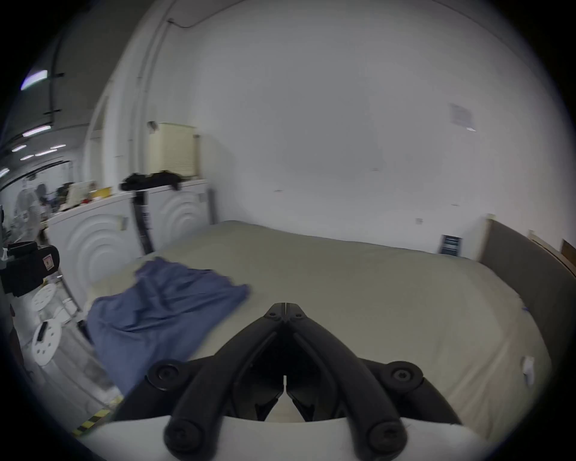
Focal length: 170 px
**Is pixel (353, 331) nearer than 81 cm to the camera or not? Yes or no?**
Yes

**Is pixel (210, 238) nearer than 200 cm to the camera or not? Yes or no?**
Yes

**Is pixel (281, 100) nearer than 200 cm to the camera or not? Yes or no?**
Yes

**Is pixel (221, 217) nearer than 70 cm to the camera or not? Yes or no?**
No

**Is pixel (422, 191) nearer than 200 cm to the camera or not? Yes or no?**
Yes

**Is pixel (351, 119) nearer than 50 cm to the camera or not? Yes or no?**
No

